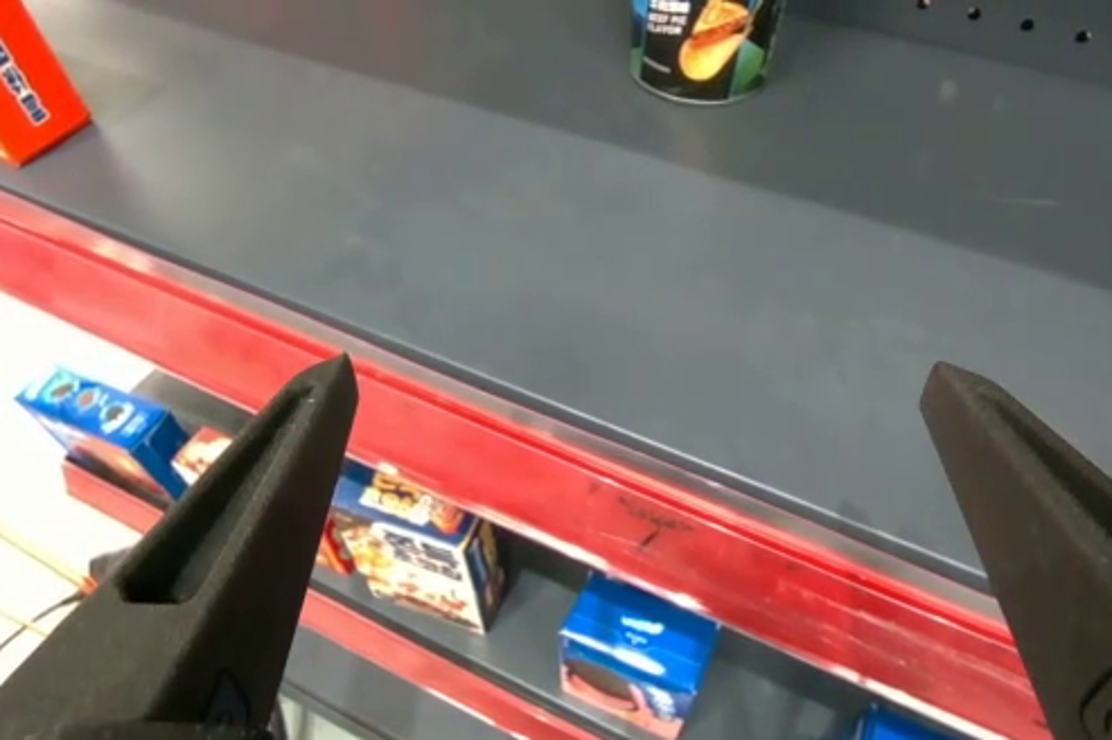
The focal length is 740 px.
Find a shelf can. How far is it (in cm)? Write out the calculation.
Location: (702, 41)
Edge pixels: (632, 51), (770, 51)
Span in pixels = 770 − 632 = 138 px
Real span ≈ 6.8 cm
Depth = focal length × real span ÷ span in pixels = 740 × 6.8 ÷ 138 = 36.5 cm
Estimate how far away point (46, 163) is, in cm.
32.8
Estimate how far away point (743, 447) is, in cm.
25.2
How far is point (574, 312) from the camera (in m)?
0.286
